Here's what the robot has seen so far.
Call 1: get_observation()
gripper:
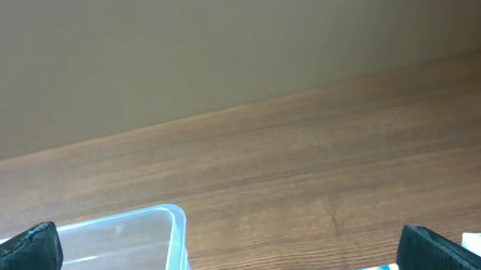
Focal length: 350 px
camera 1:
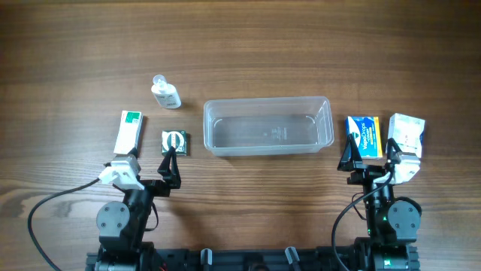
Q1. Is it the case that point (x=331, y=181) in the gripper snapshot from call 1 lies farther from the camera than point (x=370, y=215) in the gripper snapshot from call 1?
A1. yes

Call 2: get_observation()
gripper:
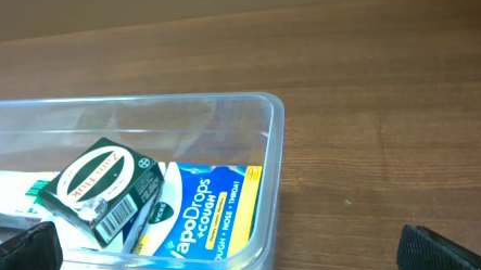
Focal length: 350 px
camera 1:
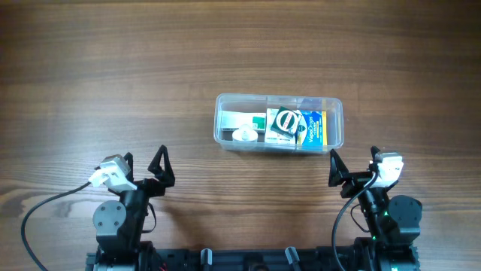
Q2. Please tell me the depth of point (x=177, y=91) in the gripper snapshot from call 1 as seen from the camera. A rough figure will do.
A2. roughly 62 cm

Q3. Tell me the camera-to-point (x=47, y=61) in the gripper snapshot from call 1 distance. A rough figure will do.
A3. roughly 58 cm

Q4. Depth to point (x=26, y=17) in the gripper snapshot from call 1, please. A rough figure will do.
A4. roughly 55 cm

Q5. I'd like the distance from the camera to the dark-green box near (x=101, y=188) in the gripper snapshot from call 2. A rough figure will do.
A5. roughly 25 cm

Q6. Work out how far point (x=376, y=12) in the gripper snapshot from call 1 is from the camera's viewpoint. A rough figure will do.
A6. roughly 56 cm

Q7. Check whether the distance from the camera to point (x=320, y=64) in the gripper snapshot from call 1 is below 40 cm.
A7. no

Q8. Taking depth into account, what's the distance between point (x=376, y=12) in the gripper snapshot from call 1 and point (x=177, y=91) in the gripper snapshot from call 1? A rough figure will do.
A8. roughly 36 cm

